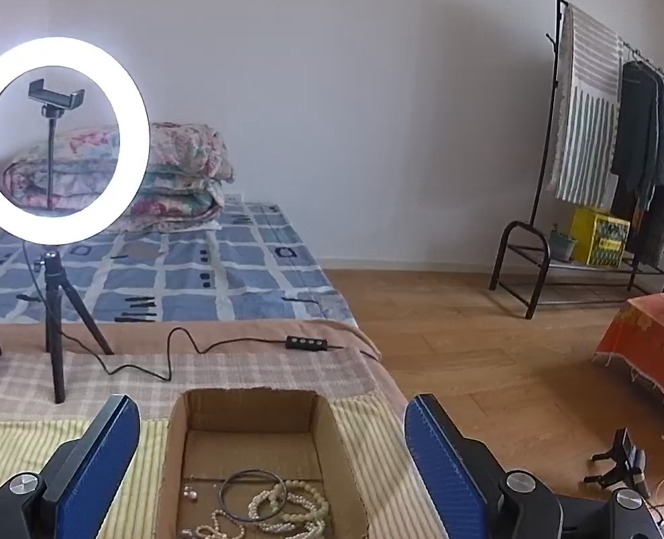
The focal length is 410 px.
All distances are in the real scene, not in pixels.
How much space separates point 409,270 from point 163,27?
5.288 ft

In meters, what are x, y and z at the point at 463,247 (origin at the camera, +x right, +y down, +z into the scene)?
(0.705, -0.123, 2.129)

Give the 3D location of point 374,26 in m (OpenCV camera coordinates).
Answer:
(0.222, -1.070, 1.599)

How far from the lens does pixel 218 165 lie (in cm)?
117.8

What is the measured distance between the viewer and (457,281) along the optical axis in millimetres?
2045

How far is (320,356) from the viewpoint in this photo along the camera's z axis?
25.78 inches

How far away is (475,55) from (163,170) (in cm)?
157.0

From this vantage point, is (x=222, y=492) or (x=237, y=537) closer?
(x=237, y=537)

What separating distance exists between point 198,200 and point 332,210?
77.7cm

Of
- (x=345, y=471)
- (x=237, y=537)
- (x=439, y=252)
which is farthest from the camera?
(x=439, y=252)

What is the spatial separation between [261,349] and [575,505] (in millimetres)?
611

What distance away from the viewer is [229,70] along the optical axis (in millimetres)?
1518

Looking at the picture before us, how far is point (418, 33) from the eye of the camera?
1.66 metres

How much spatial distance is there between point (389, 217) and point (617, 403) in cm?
130.5

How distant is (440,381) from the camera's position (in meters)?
1.21

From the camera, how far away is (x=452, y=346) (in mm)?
1424

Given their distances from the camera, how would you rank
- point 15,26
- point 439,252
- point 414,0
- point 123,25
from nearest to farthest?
1. point 15,26
2. point 123,25
3. point 414,0
4. point 439,252

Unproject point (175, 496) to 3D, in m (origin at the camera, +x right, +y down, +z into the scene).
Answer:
(-0.146, 0.222, 0.337)

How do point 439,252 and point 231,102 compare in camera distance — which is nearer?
point 231,102

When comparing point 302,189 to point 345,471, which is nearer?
point 345,471

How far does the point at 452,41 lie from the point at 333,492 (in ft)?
6.42

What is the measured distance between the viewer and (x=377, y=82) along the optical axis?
1700 mm

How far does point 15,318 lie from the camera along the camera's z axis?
1.996 ft
